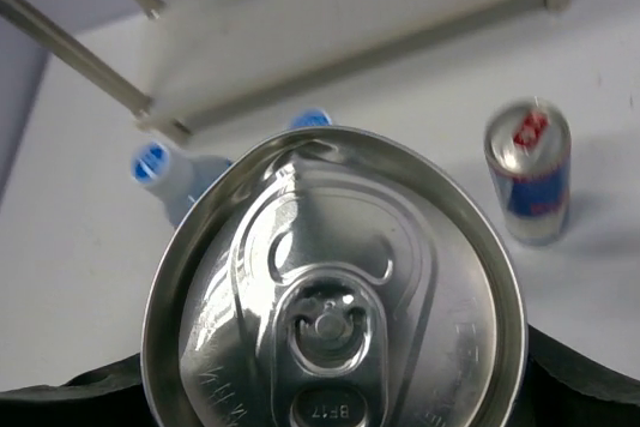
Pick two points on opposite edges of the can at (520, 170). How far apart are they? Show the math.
Actual size ≈ 4.8 cm
Opposite edges: (490, 170), (568, 170)
Size in pixels = 568 - 490 = 78 px
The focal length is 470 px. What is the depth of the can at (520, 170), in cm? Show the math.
Depth = focal length × actual size / size in pixels = 470 × 4.8 / 78 = 28.9 cm
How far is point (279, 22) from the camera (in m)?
0.510
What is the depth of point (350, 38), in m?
0.467
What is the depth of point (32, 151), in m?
0.700
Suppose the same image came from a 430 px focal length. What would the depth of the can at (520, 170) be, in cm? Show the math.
Depth = focal length × actual size / size in pixels = 430 × 4.8 / 78 = 26.5 cm
